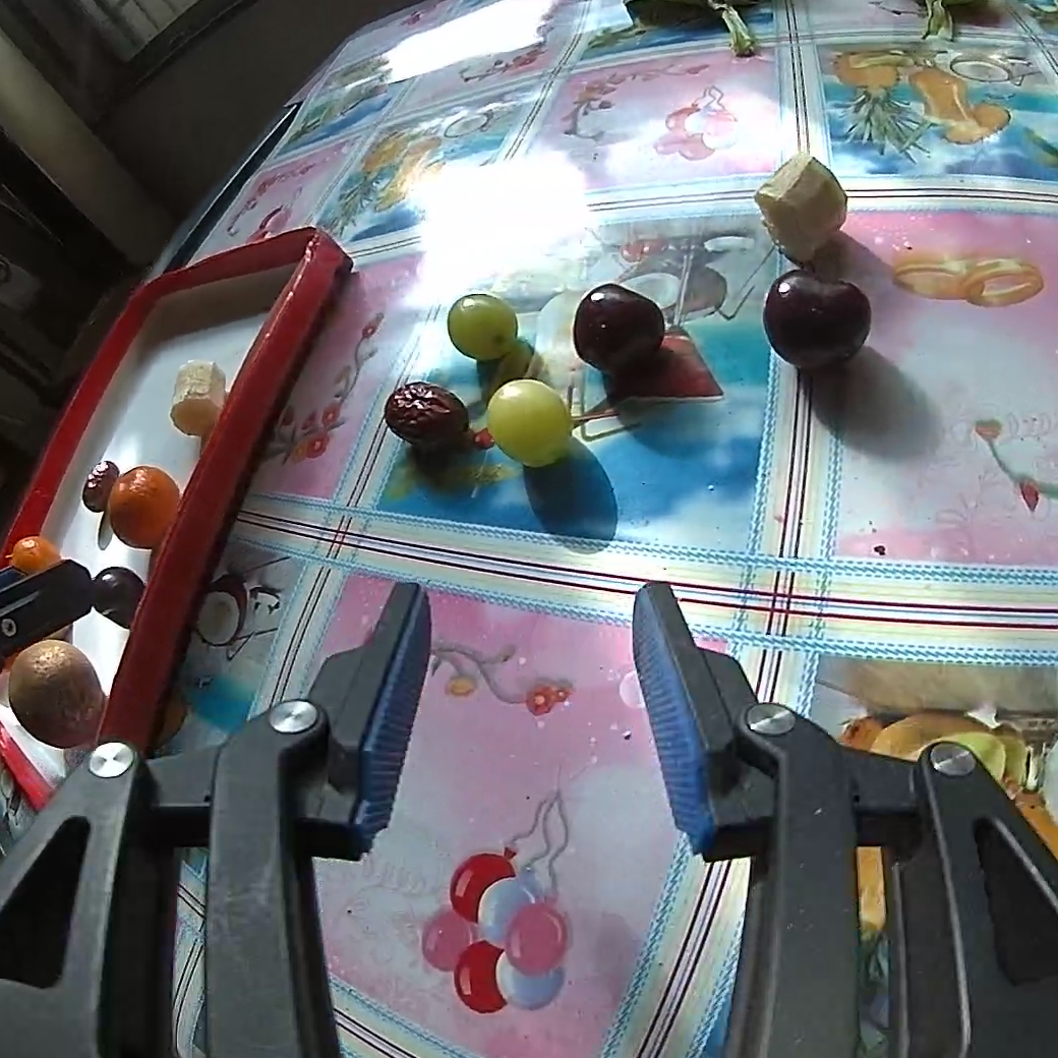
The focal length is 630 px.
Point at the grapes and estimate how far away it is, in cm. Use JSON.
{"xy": [528, 421], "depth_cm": 17.6}
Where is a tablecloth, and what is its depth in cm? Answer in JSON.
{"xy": [993, 487], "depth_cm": 12.7}
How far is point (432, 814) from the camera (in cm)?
14.5
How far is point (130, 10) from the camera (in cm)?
136.9
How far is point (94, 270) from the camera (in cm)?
148.5
